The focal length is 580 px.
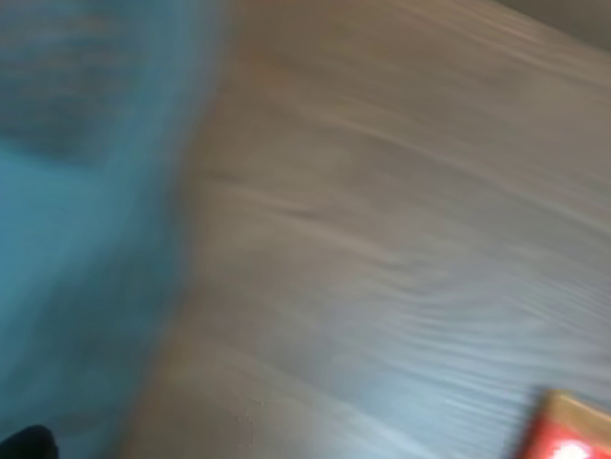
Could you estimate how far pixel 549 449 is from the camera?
40.7 cm

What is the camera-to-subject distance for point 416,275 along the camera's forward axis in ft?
1.478

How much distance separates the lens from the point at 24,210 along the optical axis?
42.8 cm

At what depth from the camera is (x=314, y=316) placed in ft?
1.440

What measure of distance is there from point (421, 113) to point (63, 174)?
0.940 feet

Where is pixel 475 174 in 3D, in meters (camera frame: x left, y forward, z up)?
(-0.141, 0.477, 0.045)

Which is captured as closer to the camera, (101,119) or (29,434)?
(29,434)

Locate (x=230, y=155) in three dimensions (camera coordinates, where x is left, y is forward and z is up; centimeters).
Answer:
(6.0, 47.6, 5.9)

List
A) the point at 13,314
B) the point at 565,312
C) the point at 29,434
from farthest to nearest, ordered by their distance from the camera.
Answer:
the point at 565,312 > the point at 13,314 > the point at 29,434

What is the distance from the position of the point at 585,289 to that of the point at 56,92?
1.476 feet

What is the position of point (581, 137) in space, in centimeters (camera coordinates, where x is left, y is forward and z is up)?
(-23.7, 49.0, 7.9)

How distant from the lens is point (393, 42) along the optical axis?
51.1 centimetres

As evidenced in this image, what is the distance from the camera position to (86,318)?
408 mm

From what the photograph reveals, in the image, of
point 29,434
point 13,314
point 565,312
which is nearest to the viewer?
point 29,434

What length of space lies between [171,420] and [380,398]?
0.152 m

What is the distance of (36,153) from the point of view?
0.442 metres

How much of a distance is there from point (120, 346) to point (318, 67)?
27.6 centimetres

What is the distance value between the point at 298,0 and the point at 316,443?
37.0 centimetres

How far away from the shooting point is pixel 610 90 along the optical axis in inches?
19.83

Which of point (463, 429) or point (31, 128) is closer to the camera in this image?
point (463, 429)

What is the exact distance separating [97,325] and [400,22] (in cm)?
35.4

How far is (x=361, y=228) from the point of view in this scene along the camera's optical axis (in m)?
0.460

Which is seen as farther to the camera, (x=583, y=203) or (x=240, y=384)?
(x=583, y=203)
